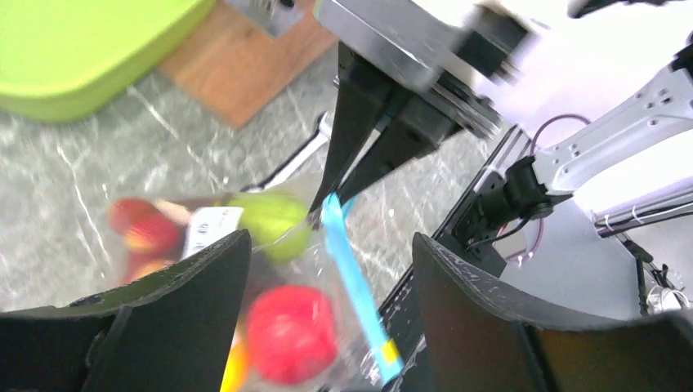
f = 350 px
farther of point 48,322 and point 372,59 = point 372,59
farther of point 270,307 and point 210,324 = point 270,307
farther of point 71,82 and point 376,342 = point 71,82
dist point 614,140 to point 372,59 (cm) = 43.6
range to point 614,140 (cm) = 41.1
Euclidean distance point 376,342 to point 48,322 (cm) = 21.8
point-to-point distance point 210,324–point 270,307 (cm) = 17.0
